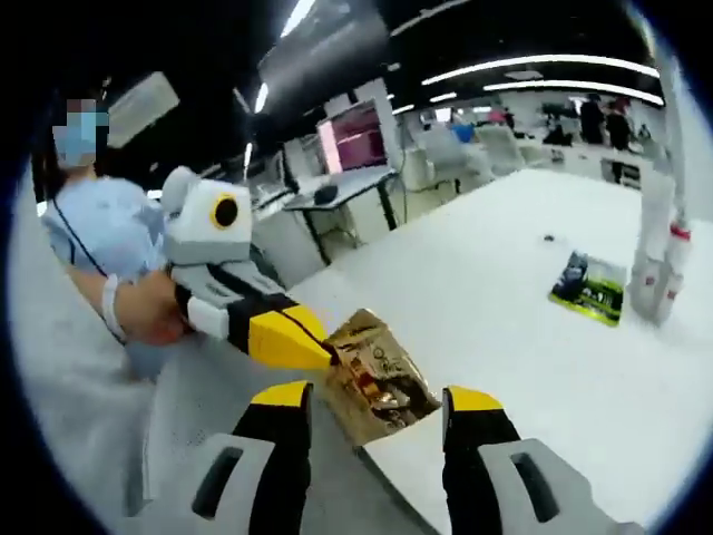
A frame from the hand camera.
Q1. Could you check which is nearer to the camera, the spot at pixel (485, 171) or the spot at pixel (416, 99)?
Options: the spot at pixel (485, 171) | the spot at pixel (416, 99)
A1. the spot at pixel (485, 171)

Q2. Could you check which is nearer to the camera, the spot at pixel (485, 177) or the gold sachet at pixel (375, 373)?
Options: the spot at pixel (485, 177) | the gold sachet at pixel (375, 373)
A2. the gold sachet at pixel (375, 373)

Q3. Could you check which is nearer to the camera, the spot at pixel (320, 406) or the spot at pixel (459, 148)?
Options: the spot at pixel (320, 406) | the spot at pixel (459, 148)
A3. the spot at pixel (320, 406)

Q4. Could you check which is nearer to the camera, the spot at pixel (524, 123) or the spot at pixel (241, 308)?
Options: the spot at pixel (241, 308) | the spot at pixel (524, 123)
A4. the spot at pixel (241, 308)

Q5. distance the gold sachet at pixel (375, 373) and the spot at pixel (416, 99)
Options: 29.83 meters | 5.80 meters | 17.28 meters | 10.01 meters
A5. 5.80 meters

